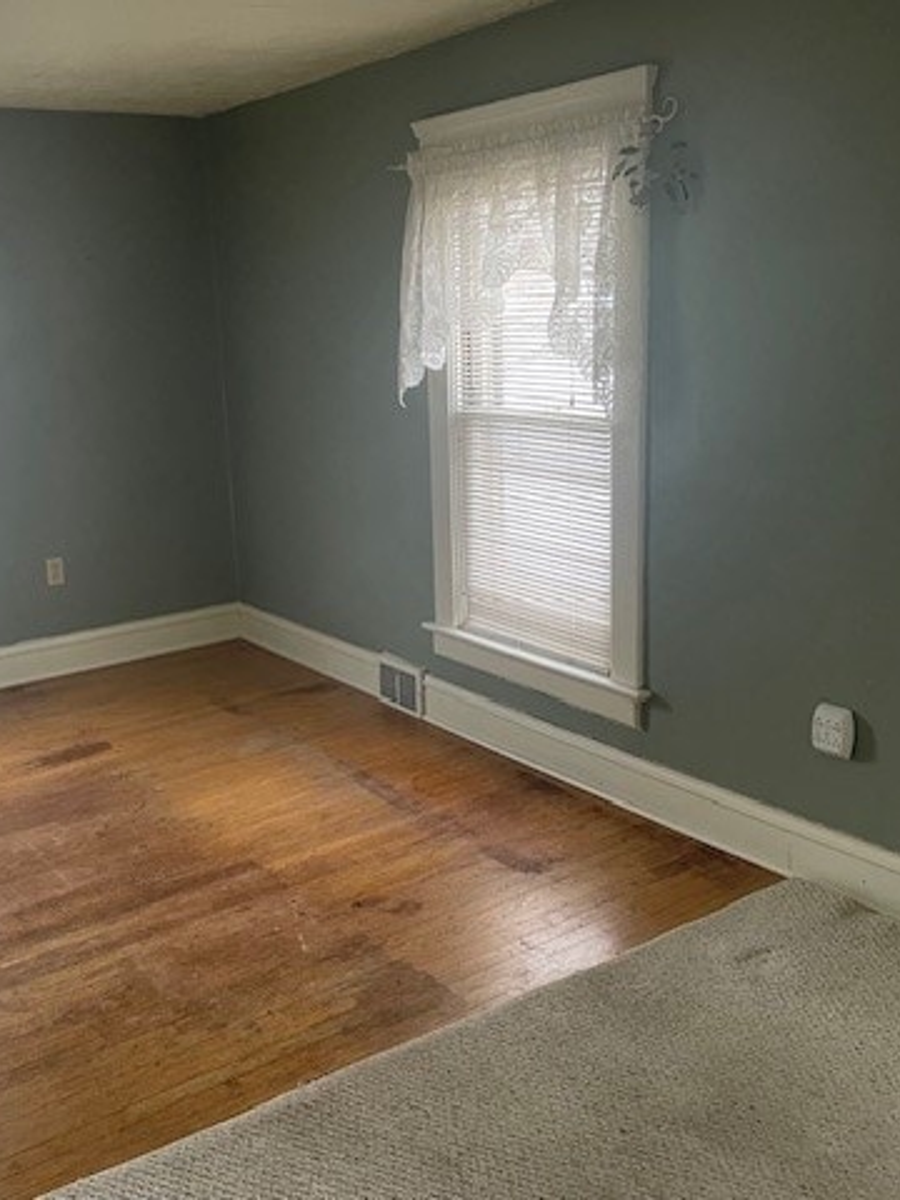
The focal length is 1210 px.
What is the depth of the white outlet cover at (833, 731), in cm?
285.7
